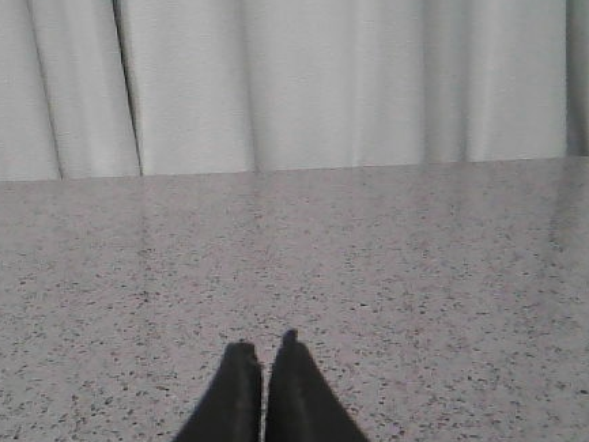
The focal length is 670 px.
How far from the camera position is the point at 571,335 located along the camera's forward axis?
1.106 feet

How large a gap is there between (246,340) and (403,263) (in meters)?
0.130

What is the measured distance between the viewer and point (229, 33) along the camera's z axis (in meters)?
0.574

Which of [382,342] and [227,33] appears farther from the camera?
[227,33]

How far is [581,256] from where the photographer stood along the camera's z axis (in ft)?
1.397

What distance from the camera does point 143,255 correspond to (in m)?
0.439

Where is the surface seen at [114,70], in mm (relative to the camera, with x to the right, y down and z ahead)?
(-156, -131, 573)

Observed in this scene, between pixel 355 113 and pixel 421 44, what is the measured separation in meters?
0.081

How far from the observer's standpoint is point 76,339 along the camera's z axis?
0.338 meters

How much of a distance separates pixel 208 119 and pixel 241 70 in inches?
2.06

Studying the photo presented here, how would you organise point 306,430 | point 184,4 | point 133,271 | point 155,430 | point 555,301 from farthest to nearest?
point 184,4 > point 133,271 > point 555,301 > point 155,430 > point 306,430

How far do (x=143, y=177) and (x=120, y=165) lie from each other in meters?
0.024

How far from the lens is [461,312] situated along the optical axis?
0.361 metres

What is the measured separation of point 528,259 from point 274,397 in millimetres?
355

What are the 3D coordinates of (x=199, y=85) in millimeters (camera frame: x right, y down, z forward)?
(-84, -119, 581)

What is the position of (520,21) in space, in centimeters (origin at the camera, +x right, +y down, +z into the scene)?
(19.2, -17.1, 58.0)

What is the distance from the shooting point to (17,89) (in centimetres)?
56.9

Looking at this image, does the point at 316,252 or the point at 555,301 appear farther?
the point at 316,252

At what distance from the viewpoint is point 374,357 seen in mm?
321

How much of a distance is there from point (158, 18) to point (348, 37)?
16.6 centimetres

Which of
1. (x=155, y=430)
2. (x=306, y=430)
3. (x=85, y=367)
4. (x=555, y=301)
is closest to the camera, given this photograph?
(x=306, y=430)

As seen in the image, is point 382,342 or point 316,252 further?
point 316,252

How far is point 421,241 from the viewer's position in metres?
0.453
